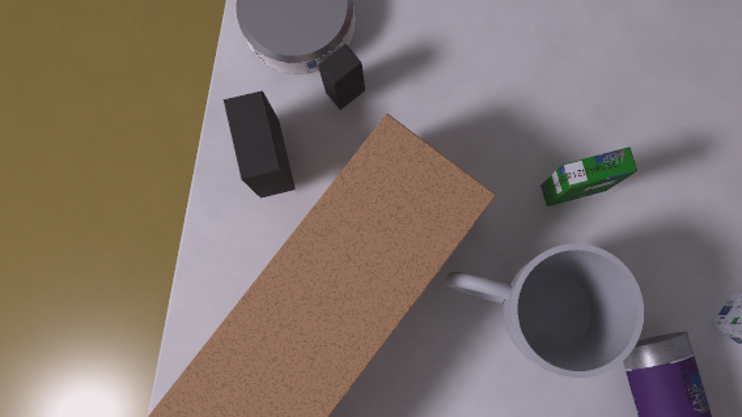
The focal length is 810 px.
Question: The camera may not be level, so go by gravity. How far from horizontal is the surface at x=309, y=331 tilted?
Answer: 0 deg.

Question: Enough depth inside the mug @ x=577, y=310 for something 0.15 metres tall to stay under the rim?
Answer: Nope.

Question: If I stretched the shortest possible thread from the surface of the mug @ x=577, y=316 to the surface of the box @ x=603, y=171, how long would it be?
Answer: 0.04 metres.

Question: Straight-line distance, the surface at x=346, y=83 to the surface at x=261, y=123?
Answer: 0.07 metres.

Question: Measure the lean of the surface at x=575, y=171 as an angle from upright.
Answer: 90 deg.

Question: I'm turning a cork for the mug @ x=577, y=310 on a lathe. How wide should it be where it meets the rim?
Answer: 0.08 metres.

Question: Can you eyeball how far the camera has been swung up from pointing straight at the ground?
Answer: 8 deg.

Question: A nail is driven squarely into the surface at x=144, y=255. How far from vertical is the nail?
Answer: 0 deg.

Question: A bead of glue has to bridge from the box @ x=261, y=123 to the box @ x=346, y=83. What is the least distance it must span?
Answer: 0.04 metres.

